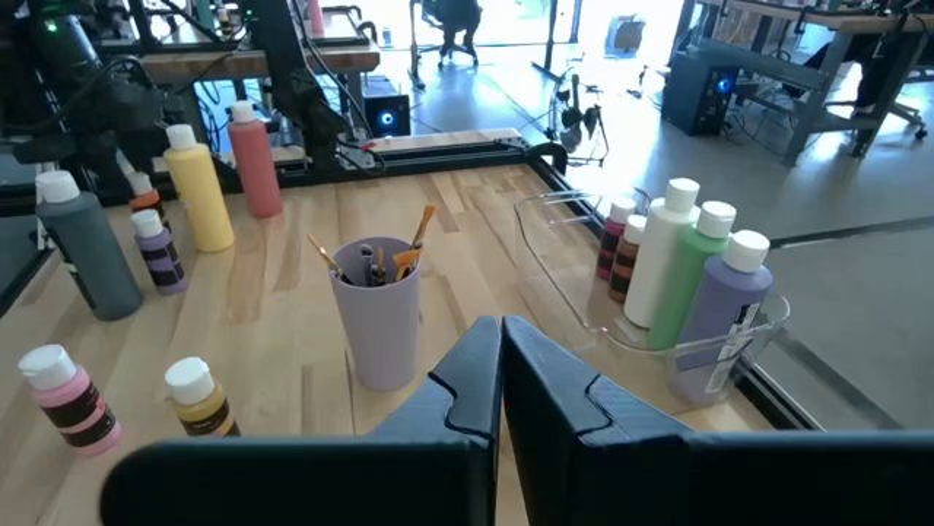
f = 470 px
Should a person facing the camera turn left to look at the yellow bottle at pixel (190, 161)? no
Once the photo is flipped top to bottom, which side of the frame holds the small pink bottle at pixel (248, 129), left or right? left
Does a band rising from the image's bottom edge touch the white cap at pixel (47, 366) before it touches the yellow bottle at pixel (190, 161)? yes
